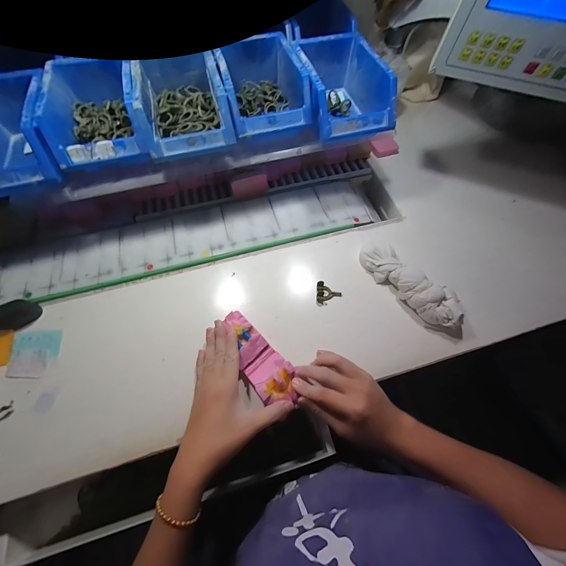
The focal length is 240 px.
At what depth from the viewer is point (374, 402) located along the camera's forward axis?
11.43 inches

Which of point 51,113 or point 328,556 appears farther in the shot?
point 51,113

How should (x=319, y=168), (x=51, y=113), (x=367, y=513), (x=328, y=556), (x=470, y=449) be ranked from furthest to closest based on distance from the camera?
1. (x=319, y=168)
2. (x=51, y=113)
3. (x=470, y=449)
4. (x=367, y=513)
5. (x=328, y=556)

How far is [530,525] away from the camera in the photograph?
25.0cm

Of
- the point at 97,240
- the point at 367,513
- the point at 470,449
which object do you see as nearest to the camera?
the point at 367,513

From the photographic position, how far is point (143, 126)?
330 millimetres

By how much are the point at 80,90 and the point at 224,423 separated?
56.3 centimetres

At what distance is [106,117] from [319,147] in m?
0.34

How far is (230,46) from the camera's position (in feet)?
1.34

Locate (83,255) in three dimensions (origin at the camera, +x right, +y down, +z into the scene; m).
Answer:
(-0.354, -0.050, 0.433)

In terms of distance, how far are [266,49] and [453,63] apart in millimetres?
299

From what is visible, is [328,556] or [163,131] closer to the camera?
[328,556]

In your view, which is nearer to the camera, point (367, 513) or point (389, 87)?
point (367, 513)

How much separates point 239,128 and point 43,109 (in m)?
0.25

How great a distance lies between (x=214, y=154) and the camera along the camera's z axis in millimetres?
387

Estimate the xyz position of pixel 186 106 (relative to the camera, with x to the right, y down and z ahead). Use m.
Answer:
(-0.155, -0.285, 0.392)

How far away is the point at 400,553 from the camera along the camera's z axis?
0.620 ft

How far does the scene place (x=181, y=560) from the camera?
0.23 metres

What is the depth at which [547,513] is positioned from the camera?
0.26 m

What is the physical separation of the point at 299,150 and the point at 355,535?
480mm

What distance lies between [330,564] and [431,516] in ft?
0.31

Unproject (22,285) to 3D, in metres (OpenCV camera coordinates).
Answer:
(-0.436, 0.004, 0.407)

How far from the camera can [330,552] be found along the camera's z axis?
19.7 cm
